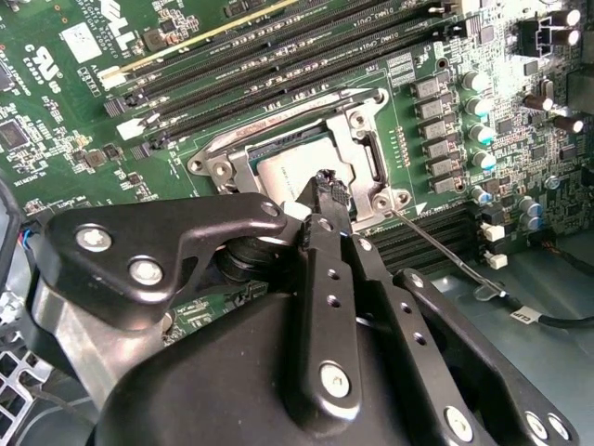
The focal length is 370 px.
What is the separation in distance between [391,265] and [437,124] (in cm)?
8.6

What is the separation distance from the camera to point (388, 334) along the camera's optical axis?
0.286 ft

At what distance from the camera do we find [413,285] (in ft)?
0.36

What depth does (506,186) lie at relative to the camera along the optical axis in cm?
20.0

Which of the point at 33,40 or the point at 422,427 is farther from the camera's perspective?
the point at 33,40

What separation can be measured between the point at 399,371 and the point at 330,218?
6.7cm

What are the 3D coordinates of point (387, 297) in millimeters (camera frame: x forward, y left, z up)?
(96, -24, -20)

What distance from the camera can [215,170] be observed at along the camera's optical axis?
0.584ft

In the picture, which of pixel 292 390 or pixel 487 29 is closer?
pixel 292 390

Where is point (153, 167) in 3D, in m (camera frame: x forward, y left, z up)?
(0.182, 0.071, 0.027)

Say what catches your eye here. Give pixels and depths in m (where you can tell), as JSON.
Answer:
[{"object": "board", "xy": [56, 139], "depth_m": 0.172}, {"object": "thin metal lever", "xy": [435, 243]}]

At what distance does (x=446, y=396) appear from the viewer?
0.07 meters

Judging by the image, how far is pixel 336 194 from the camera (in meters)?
0.15

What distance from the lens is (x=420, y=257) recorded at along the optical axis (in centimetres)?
21.9

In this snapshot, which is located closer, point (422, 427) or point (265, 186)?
point (422, 427)

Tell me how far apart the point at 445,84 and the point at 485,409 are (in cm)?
14.1

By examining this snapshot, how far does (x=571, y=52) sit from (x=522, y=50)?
2.4 cm

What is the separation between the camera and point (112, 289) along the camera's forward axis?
0.221ft
